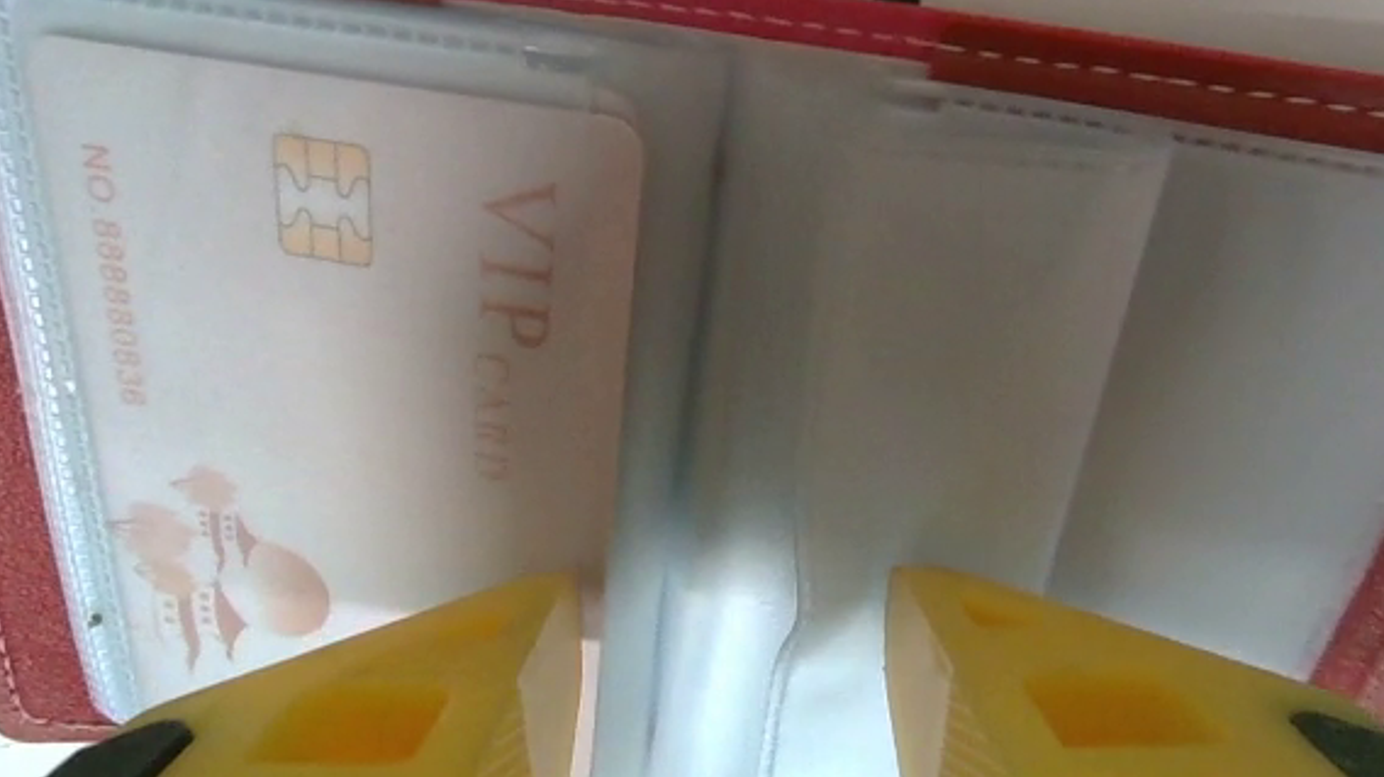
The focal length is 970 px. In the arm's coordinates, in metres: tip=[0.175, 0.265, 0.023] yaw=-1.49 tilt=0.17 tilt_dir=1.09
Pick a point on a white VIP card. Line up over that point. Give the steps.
White VIP card: at (347, 291)
Going straight down, the gripper lands at: (736, 602)
Offset right in the image ≈ -0.035 m
Offset up in the image ≈ 0.033 m
Image right, in the arm's axes = (cos(yaw), sin(yaw)) = (cos(-1.49), sin(-1.49)) = (0.081, -0.997)
Image up, in the arm's axes = (-sin(yaw), cos(yaw)) = (0.997, 0.081)
Move = offset right * image right + offset up * image up = -0.035 * (0.081, -0.997) + 0.033 * (0.997, 0.081) = (0.030, 0.038) m
Target = tip + move = (0.175, 0.265) + (0.030, 0.038) = (0.205, 0.303) m
Distance to move = sqrt(0.030^2 + 0.038^2) = 0.048 m
Already lined up (within 0.02 m)? 0.048 >= 0.02, so no
